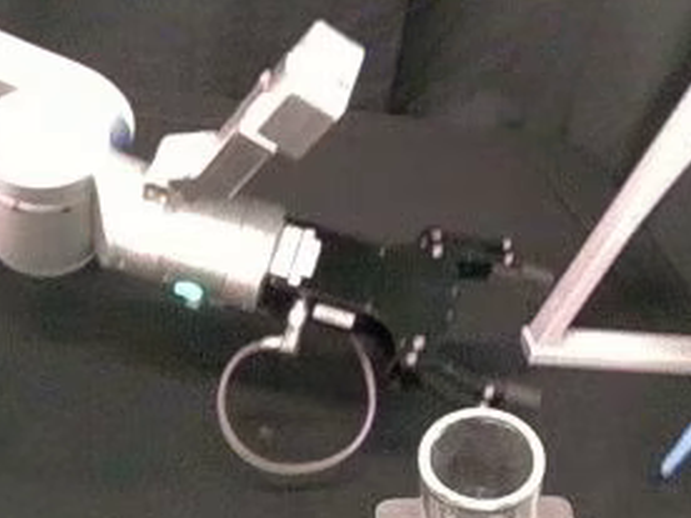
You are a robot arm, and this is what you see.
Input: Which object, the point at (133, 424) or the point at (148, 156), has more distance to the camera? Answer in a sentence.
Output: The point at (148, 156) is the farther one.
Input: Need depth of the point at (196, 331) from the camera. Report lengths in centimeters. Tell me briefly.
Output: 62.9 centimeters, roughly.
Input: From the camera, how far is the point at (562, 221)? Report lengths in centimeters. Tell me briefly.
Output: Approximately 83.5 centimeters.
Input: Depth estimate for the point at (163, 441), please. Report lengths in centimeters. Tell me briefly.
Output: Somewhere near 55.0 centimeters.
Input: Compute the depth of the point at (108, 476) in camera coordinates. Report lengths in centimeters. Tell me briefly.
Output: Approximately 52.4 centimeters.
